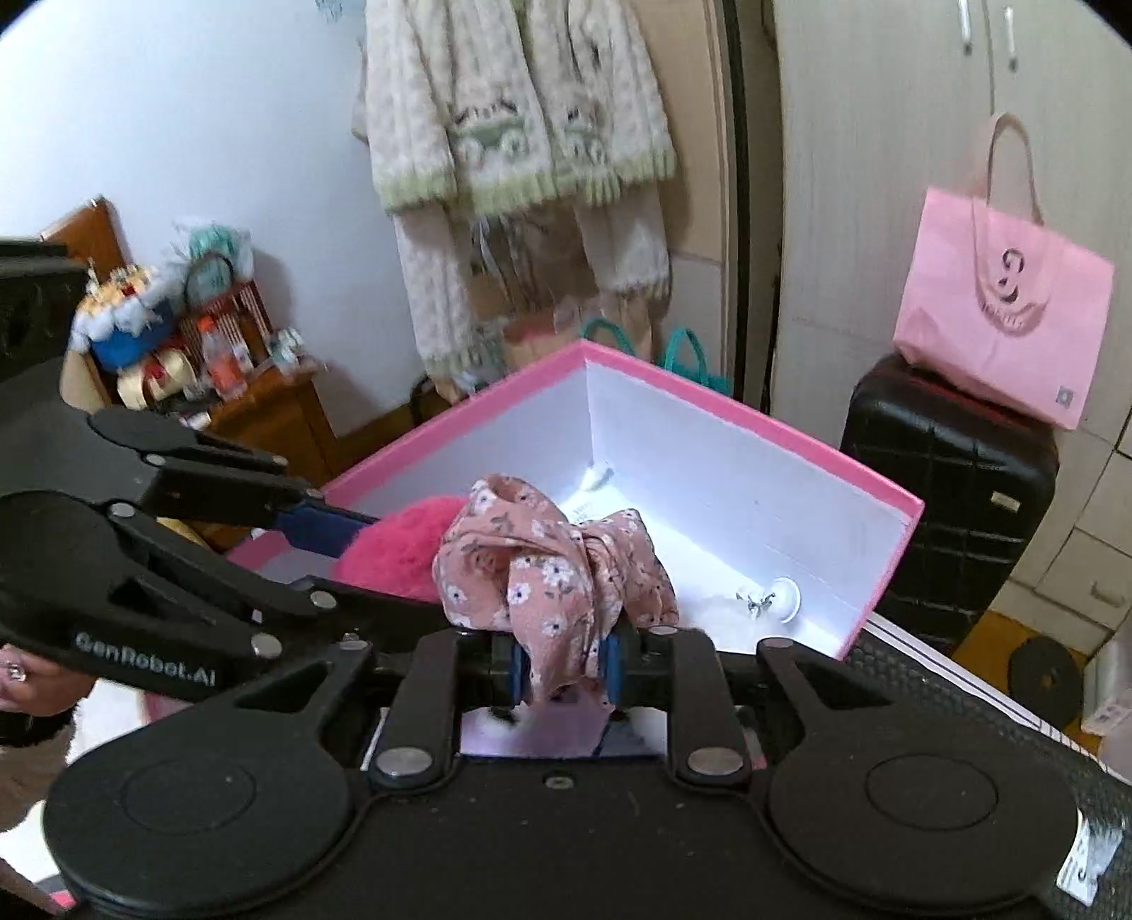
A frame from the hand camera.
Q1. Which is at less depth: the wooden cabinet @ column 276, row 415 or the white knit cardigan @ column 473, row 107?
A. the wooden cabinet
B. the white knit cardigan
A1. B.

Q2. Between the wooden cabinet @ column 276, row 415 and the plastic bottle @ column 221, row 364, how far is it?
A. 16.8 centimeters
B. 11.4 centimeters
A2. A.

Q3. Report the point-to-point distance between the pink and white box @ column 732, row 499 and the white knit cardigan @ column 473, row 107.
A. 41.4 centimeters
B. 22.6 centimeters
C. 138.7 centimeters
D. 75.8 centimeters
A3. D.

